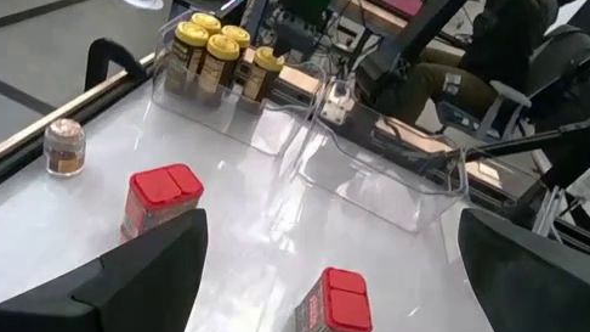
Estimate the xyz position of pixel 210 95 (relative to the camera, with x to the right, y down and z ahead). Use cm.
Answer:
(-13.3, -11.1, 62.2)

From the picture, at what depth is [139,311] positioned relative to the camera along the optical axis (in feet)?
0.229

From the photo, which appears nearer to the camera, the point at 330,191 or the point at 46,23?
the point at 330,191

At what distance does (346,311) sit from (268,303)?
0.106m

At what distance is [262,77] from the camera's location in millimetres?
622

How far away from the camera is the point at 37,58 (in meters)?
1.925

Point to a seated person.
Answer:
(517,11)

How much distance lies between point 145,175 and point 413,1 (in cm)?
173.1

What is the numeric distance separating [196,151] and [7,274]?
0.887ft

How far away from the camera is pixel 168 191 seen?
39.3 centimetres

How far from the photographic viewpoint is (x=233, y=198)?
1.742 feet

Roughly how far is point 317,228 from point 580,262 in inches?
19.06

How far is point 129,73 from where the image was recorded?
2.038 feet

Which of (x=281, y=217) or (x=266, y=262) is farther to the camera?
(x=281, y=217)

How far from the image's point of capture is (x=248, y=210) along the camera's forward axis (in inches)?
20.70

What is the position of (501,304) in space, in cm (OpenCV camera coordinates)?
(4.6, 3.1, 8.6)

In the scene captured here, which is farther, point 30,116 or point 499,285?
point 30,116

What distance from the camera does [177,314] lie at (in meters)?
0.087
